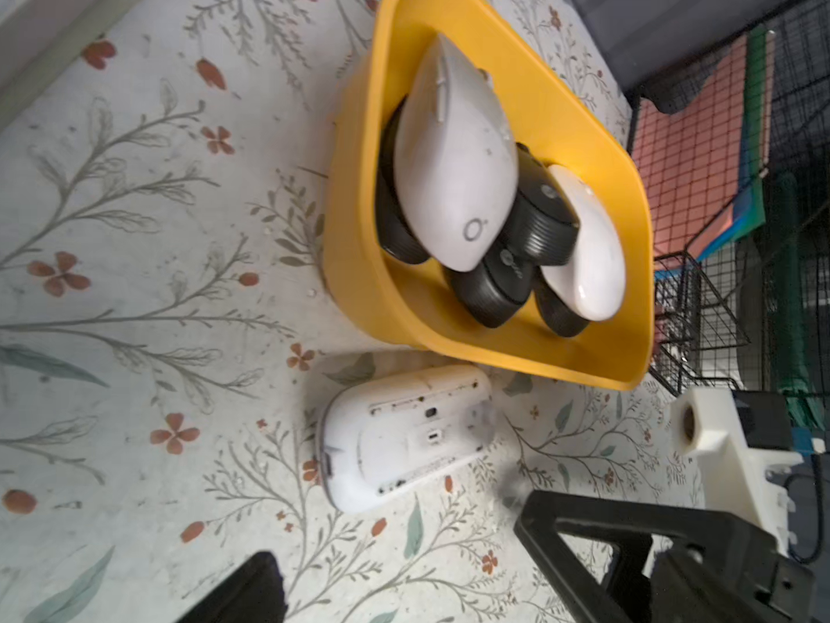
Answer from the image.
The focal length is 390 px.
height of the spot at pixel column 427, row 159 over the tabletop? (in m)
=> 0.056
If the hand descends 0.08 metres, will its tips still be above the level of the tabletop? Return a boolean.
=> True.
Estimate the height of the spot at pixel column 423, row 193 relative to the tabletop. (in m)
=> 0.052
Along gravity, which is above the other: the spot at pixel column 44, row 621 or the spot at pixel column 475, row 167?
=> spot at pixel column 475, row 167
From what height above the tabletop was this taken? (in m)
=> 0.186
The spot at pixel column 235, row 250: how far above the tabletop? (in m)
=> 0.000
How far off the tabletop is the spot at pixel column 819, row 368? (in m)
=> 0.131
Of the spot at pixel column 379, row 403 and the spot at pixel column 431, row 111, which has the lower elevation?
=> spot at pixel column 379, row 403
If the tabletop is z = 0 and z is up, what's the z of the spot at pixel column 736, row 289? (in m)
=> 0.055
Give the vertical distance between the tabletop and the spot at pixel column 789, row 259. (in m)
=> 0.108
